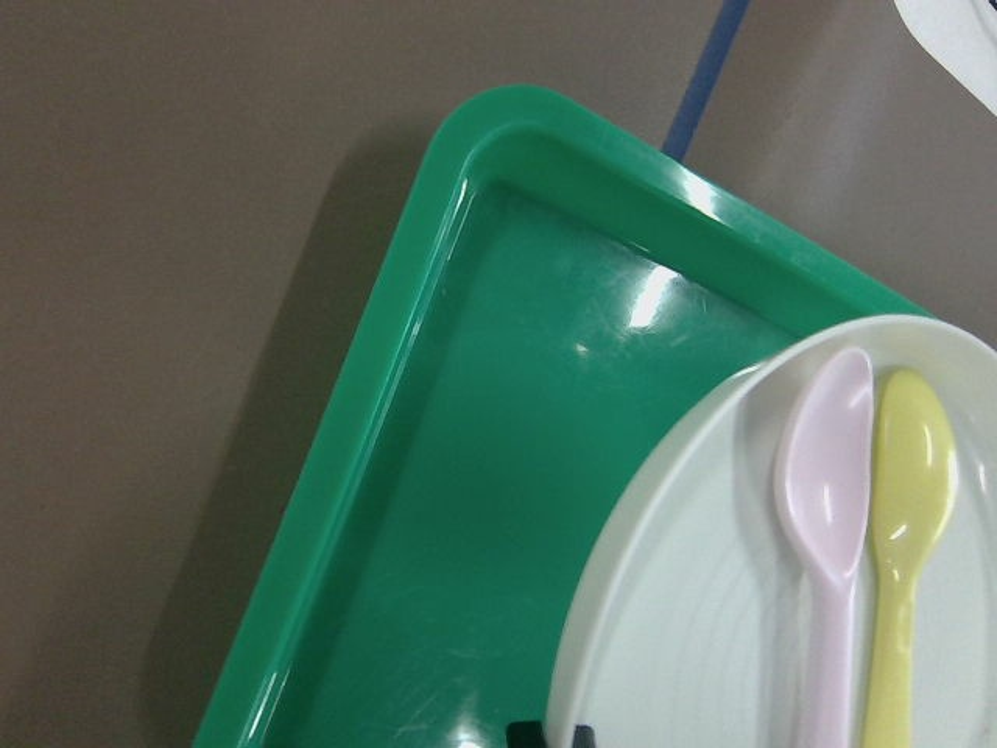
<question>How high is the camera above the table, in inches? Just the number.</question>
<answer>9.5</answer>
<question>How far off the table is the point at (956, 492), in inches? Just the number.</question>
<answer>3.7</answer>
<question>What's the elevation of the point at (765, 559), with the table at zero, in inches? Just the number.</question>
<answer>3.5</answer>
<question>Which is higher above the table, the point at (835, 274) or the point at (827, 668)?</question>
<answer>point at (827, 668)</answer>
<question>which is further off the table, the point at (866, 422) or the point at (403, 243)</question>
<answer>point at (866, 422)</answer>
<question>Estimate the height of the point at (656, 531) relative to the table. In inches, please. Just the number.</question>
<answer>3.6</answer>
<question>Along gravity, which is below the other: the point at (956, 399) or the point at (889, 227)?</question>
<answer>point at (889, 227)</answer>
